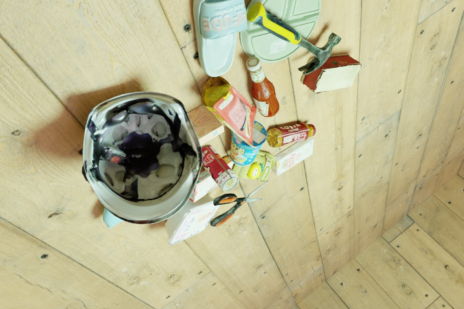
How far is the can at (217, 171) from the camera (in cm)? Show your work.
Opposite edges: (201, 147), (233, 188)
Real span ≈ 13.7 cm
Span in the image = √((233 - 201)² + (188 - 147)²) = 52 px
Focal length ≈ 430 px
Distance = focal length · real span / span in the image = 430 · 13.7 / 52 = 113.3 cm
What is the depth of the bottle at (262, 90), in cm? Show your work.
Opposite edges: (252, 56), (270, 117)
Real span ≈ 15.7 cm
Span in the image = √((270 - 252)² + (117 - 56)²) = 64 px
Distance = focal length · real span / span in the image = 430 · 15.7 / 64 = 105.5 cm
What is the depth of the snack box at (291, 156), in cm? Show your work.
Opposite edges: (274, 167), (313, 142)
Real span ≈ 15.8 cm
Span in the image = √((313 - 274)² + (167 - 142)²) = 46 px
Distance = focal length · real span / span in the image = 430 · 15.8 / 46 = 147.7 cm
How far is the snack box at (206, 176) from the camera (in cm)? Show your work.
Opposite edges: (225, 157), (192, 202)
Real span ≈ 15.7 cm
Span in the image = √((225 - 192)² + (202 - 157)²) = 56 px
Distance = focal length · real span / span in the image = 430 · 15.7 / 56 = 120.6 cm
